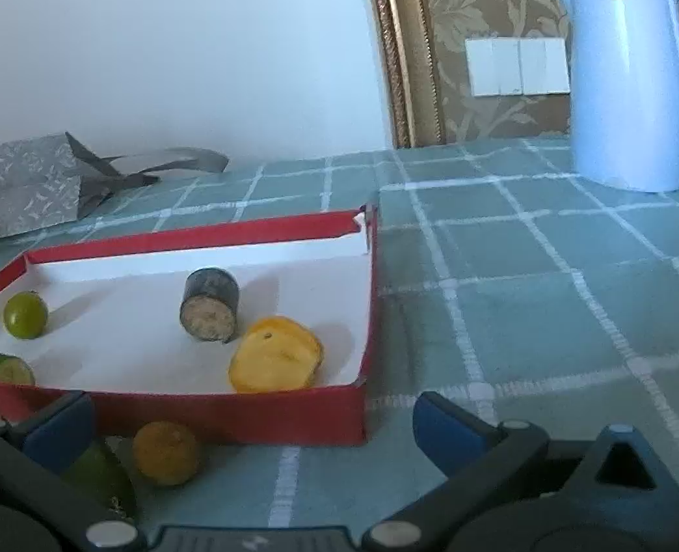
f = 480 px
Which has the lower depth value, the spot at (x=244, y=45) or the teal checked tablecloth at (x=561, y=288)? Tell me briefly.

It looks like the teal checked tablecloth at (x=561, y=288) is nearer.

Which has the lower depth value, the spot at (x=182, y=46) or the spot at (x=261, y=230)? Tell me briefly.

It looks like the spot at (x=261, y=230) is nearer.

Which has the lower depth value, the spot at (x=59, y=55) or the spot at (x=438, y=201)? Tell me briefly.

It looks like the spot at (x=438, y=201) is nearer.

Which has the lower depth value, the spot at (x=484, y=38) or the spot at (x=528, y=480)? Tell me briefly.

It looks like the spot at (x=528, y=480) is nearer.

The teal checked tablecloth at (x=561, y=288) to the spot at (x=182, y=46), how far? Use centimeters. Tell me briefly.

I'd say 72.0 cm.

